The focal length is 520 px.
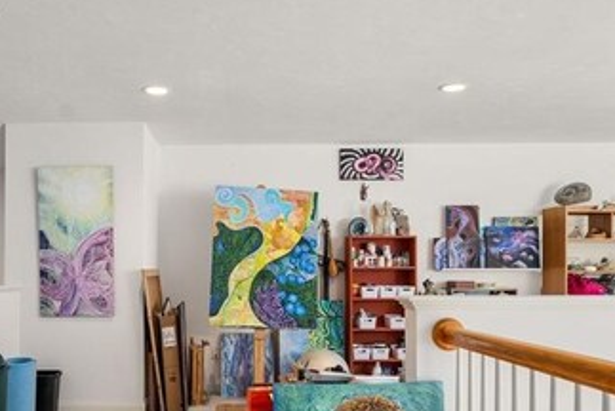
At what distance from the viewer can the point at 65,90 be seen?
11.3 ft

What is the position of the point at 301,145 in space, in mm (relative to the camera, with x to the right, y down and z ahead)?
(-101, -558, 5304)

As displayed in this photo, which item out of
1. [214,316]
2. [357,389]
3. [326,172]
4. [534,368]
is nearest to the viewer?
[534,368]

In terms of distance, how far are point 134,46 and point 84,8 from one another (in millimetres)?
450

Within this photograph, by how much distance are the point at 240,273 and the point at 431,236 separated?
2046 mm

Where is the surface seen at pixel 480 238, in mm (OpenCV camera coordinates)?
(1643, 372, 5455)

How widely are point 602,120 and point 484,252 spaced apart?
1.44 m

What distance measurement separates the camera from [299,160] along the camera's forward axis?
208 inches

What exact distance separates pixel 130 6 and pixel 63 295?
2.52m

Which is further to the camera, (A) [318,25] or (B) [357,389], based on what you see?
(A) [318,25]

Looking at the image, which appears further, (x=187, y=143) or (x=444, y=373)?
(x=187, y=143)

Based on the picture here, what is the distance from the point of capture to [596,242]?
18.1 feet

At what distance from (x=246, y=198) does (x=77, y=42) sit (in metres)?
2.13

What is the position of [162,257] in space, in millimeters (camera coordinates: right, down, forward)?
(-1425, 520, 4875)

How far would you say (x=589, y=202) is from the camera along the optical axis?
554 cm

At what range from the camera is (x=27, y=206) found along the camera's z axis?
13.2 ft

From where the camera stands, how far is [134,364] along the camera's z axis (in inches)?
158

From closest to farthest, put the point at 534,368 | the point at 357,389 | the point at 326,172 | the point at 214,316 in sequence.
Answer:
the point at 534,368 → the point at 357,389 → the point at 214,316 → the point at 326,172

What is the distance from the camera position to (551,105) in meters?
4.41

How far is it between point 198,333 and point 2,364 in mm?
2088

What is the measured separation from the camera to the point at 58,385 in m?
3.70

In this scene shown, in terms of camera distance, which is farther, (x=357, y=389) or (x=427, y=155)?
(x=427, y=155)

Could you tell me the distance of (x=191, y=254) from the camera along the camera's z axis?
4.92 m
